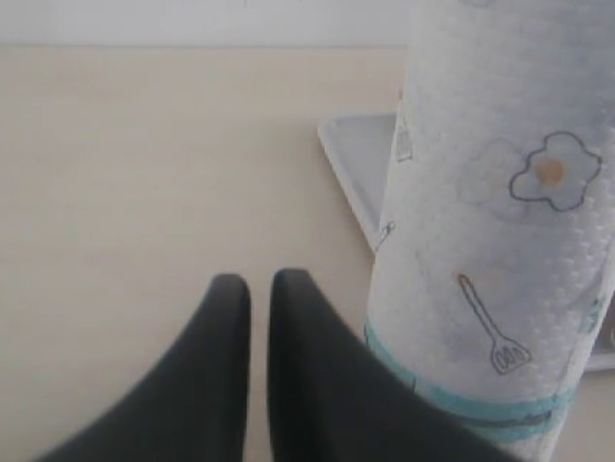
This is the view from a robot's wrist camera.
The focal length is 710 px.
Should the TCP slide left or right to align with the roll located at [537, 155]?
Right
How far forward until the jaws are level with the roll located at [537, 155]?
~8.0 cm
